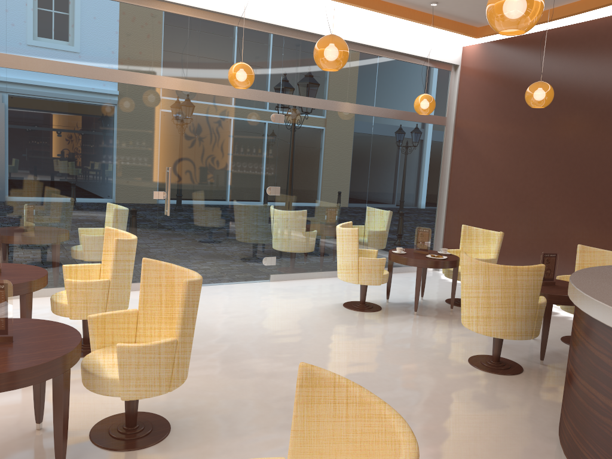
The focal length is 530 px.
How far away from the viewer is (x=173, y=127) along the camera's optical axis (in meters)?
6.57

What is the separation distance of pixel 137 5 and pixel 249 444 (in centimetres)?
515

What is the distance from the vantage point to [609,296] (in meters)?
2.91

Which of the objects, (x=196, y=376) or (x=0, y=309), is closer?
(x=0, y=309)

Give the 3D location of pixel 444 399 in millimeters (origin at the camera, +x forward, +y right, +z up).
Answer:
(4038, 1059, -1295)

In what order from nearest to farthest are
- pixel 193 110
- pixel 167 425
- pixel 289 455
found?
1. pixel 289 455
2. pixel 167 425
3. pixel 193 110

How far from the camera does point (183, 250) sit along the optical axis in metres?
6.86

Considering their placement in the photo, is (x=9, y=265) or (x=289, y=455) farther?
(x=9, y=265)

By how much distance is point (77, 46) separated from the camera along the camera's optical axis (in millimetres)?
5889

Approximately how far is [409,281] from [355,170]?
6.29 feet

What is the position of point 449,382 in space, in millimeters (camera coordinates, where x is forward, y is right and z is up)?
(4381, 1188, -1262)

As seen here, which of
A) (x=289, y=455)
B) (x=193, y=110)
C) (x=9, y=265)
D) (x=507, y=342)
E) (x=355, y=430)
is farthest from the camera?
(x=193, y=110)

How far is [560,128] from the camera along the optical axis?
7.27 m

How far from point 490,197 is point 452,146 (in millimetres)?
1195

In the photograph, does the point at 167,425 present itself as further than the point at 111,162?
No

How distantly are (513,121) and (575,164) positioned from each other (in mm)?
1258

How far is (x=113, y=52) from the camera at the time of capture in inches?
240

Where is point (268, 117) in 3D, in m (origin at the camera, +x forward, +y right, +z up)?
(7.22, -0.51, 1.53)

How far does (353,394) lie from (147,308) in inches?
84.7

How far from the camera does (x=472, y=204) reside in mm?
8637

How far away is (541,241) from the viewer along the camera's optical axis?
24.7ft

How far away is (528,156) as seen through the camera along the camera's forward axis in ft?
25.4

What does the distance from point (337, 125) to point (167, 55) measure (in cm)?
263
